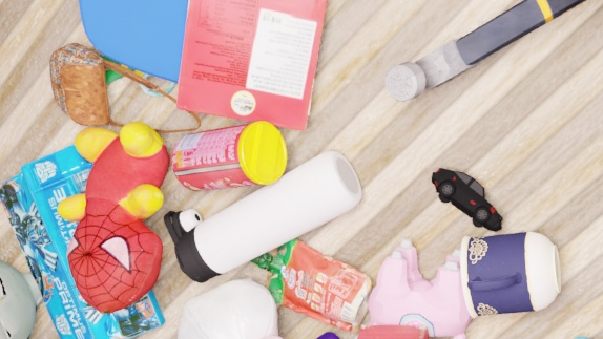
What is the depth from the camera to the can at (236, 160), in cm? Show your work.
Edge pixels: (171, 161), (287, 150)
True size across the view ≈ 12.7 cm
Apparent size = √((287 - 171)² + (161 - 150)²) = 117 px
Focal length ≈ 960 px
Depth = focal length · true size / apparent size = 960 · 12.7 / 117 = 104.2 cm
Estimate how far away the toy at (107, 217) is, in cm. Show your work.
Edge pixels: (128, 122), (113, 312)
True size across the view ≈ 21.7 cm
Apparent size = √((128 - 113)² + (312 - 122)²) = 191 px
Depth = focal length · true size / apparent size = 960 · 21.7 / 191 = 109.1 cm
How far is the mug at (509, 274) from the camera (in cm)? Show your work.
Edge pixels: (461, 274), (558, 274)
True size across the view ≈ 9.8 cm
Apparent size = 558 - 461 = 97 px
Depth = focal length · true size / apparent size = 960 · 9.8 / 97 = 97.0 cm
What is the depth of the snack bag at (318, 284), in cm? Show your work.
Edge pixels: (254, 258), (360, 311)
True size across the view ≈ 13.5 cm
Apparent size = √((360 - 254)² + (311 - 258)²) = 119 px
Depth = focal length · true size / apparent size = 960 · 13.5 / 119 = 108.9 cm
